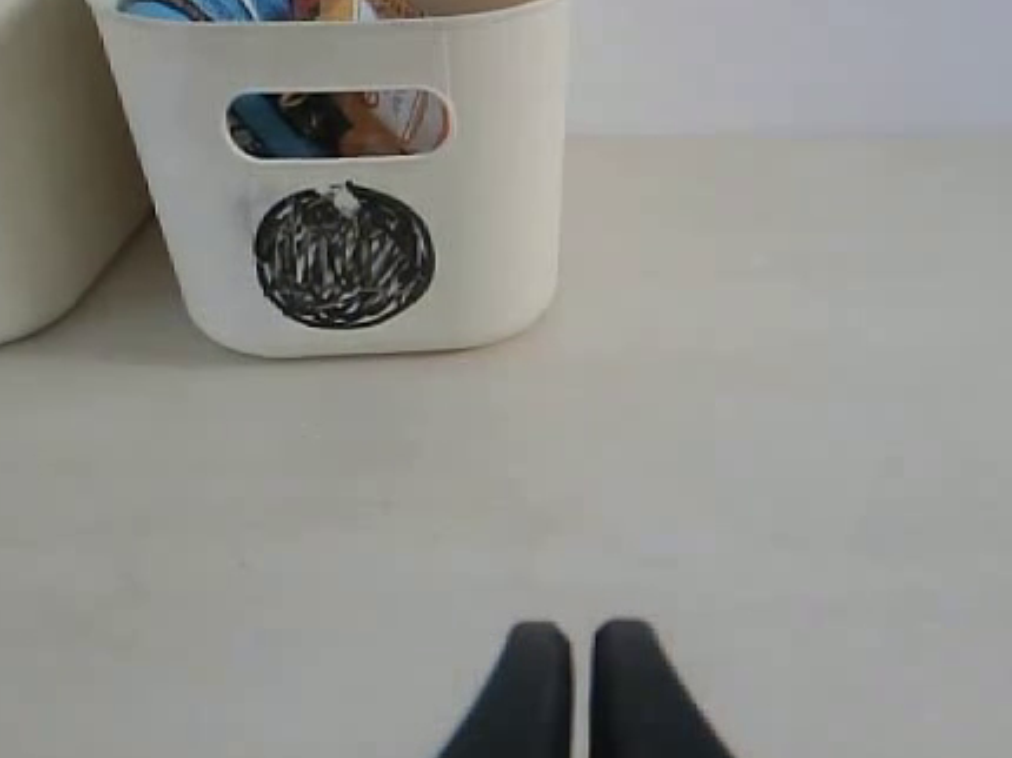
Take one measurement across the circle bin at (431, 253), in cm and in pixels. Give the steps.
Real size ~ 15.8 cm
Opposite edges: (128, 116), (563, 116)
Apparent size = 563 - 128 = 435 px
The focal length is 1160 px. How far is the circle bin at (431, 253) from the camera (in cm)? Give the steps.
Distance = focal length * real size / apparent size = 1160 * 15.8 / 435 = 42.1 cm
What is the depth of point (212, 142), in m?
0.41
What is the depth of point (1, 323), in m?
0.48
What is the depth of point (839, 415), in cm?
45.1
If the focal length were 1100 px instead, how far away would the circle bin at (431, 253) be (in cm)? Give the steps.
Distance = focal length * real size / apparent size = 1100 * 15.8 / 435 = 40.0 cm
